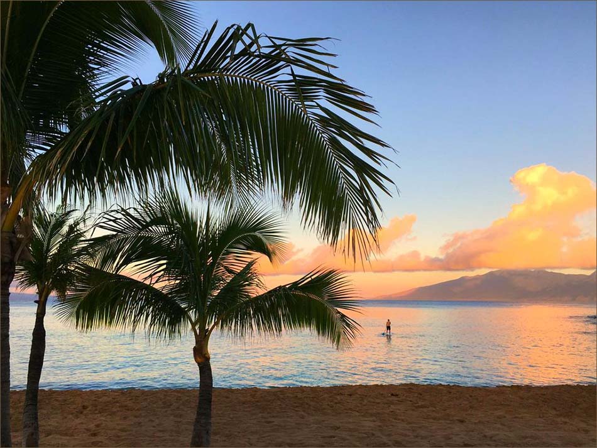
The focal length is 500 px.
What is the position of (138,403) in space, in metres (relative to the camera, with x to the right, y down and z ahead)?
(-3.75, 4.20, 11.82)

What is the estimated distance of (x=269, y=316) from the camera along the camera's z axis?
6883 mm

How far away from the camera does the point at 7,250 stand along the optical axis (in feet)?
12.6

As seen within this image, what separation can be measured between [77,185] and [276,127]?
1.86 meters

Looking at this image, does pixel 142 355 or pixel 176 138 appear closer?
pixel 176 138

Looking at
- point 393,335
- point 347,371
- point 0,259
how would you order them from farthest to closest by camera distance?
point 393,335 → point 347,371 → point 0,259

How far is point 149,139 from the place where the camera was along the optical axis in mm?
3492

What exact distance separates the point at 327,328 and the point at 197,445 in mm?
2474

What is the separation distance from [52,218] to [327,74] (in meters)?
5.76

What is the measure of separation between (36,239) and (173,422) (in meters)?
5.09

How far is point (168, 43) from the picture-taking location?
512 centimetres

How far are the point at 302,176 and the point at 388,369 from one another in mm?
24273

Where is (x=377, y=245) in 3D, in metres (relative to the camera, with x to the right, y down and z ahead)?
(0.49, 0.13, 3.13)

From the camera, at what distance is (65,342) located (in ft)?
132

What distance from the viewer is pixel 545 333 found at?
170 ft

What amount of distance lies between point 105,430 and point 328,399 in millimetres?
5077

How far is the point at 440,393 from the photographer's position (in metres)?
12.9

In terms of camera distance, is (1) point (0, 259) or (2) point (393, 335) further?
(2) point (393, 335)

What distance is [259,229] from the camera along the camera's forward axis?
764 cm

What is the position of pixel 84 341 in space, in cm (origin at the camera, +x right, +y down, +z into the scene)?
(-1713, 941, 4038)

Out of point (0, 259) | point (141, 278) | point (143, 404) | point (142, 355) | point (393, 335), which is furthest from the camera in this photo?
point (393, 335)

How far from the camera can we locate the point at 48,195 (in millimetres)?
3414

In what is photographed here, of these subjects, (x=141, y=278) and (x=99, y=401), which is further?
(x=99, y=401)
